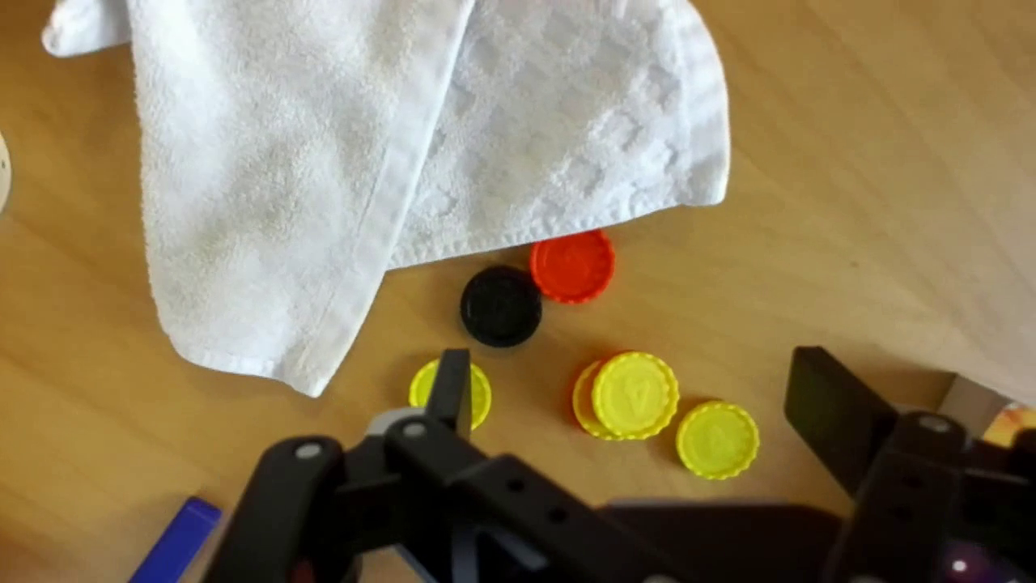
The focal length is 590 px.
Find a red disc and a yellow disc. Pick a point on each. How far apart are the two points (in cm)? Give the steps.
Red disc: at (572, 268), depth: about 22.4 cm
Yellow disc: at (718, 440), depth: about 23.4 cm
Gap in the image plane: about 8.9 cm
Depth gap = 23.4 - 22.4 = 1.0 cm
Straight-line distance = sqrt(gap in the image plane^2 + depth gap^2) = sqrt(8.9^2 + 1.0^2) = 9.0 cm
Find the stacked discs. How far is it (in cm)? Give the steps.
Position in the image: (636, 393)
Edge pixels: (571, 395), (679, 395)
Size in pixels = 679 - 571 = 108 px
Real size: about 3.9 cm
Depth = focal length * real size / size in pixels = 590 * 3.9 / 108 = 21.3 cm
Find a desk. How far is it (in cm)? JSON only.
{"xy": [826, 242], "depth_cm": 22.2}
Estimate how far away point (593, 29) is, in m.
0.188
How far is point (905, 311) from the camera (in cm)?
22.6
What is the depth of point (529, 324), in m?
0.226
